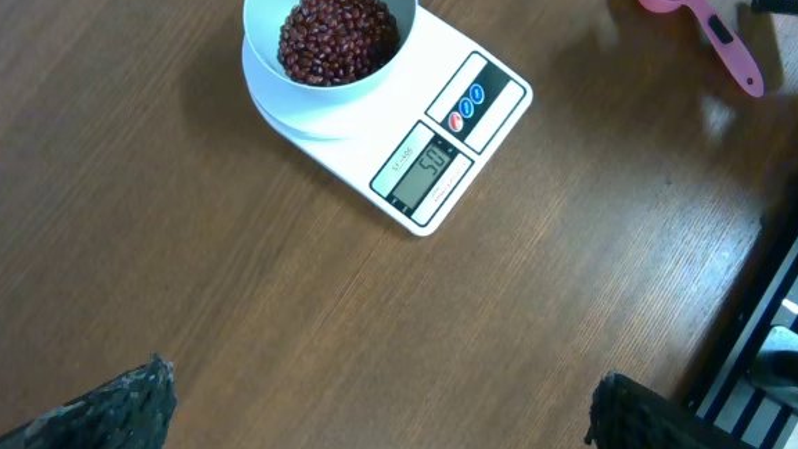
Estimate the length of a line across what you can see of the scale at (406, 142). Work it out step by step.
Real span ≈ 15.5 cm
Edges: (319, 163), (430, 13)
Span in pixels = √((430 − 319)² + (163 − 13)²) = 187 px
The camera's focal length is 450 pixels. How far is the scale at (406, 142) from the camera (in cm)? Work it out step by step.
Distance = focal length × real span / span in pixels = 450 × 15.5 / 187 = 37.3 cm
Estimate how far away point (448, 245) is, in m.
0.36
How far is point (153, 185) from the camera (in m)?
0.38
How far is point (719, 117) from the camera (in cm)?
36.6
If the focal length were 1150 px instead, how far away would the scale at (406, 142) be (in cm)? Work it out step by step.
Distance = focal length × real span / span in pixels = 1150 × 15.5 / 187 = 95.3 cm
